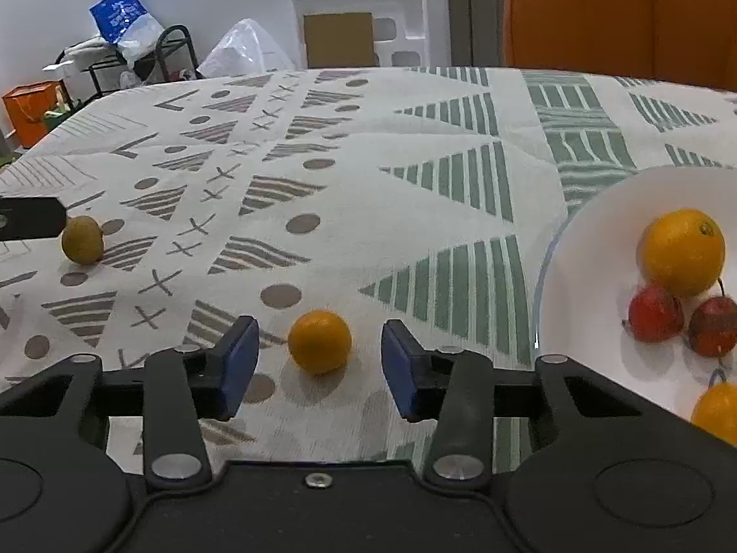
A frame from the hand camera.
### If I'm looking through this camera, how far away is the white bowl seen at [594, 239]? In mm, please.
170 millimetres

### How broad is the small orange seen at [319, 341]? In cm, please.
2.4 centimetres

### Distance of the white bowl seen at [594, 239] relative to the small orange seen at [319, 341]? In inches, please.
4.6 inches

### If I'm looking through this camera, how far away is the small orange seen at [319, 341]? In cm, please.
17.4 centimetres

